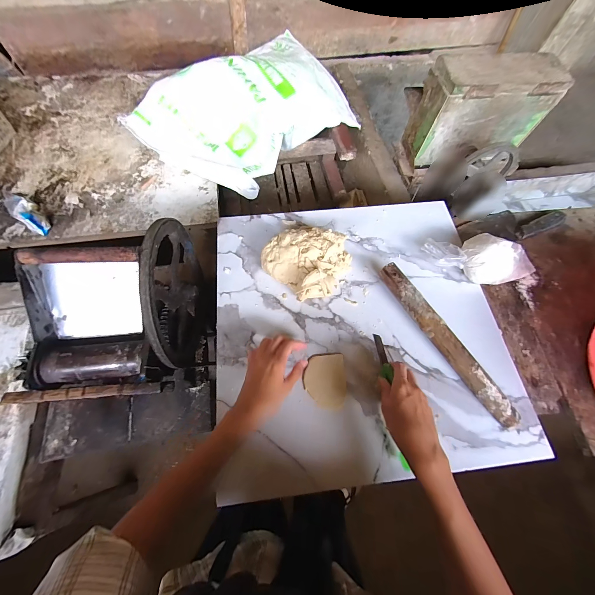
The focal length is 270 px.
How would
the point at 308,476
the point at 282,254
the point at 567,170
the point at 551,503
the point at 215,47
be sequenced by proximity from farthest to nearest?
the point at 567,170
the point at 551,503
the point at 215,47
the point at 282,254
the point at 308,476

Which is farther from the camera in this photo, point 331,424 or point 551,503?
point 551,503

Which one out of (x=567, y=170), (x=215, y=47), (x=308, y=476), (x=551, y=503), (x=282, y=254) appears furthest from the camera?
(x=567, y=170)

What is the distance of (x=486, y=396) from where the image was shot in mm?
407

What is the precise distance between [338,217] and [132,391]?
1.604 feet

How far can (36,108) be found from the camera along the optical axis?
0.952 meters

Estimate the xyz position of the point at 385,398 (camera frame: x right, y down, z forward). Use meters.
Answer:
(0.122, 0.139, 0.367)

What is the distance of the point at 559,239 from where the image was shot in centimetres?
57.9

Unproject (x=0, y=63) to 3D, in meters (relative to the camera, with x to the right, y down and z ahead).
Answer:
(-1.117, -0.881, 0.999)

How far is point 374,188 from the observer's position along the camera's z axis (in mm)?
939

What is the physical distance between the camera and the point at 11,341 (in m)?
0.672

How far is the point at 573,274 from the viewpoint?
0.539 metres

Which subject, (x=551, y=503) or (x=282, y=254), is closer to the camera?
(x=282, y=254)

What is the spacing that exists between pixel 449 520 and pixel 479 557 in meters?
0.041

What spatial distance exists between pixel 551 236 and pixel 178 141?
102.0 cm

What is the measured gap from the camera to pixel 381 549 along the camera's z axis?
101.1 cm

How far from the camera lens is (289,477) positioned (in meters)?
0.377

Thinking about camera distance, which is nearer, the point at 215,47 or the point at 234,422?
the point at 234,422

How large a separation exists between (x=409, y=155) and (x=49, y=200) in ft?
3.694

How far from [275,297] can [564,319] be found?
534 millimetres

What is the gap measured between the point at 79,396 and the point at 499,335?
27.59 inches

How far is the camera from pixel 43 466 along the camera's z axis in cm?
63.4

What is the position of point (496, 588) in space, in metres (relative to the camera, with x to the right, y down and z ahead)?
(0.192, 0.280, 0.255)
